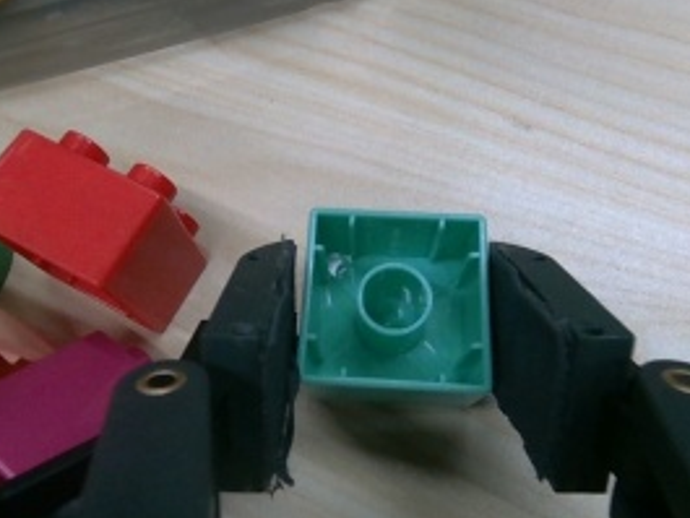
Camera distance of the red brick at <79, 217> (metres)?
roughly 0.096 m

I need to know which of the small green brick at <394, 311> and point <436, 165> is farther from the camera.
point <436, 165>

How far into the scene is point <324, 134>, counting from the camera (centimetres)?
roughly 13.7 cm

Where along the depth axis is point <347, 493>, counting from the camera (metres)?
roughly 0.107 m

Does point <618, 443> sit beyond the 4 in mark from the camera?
nope

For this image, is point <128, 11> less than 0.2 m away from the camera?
yep

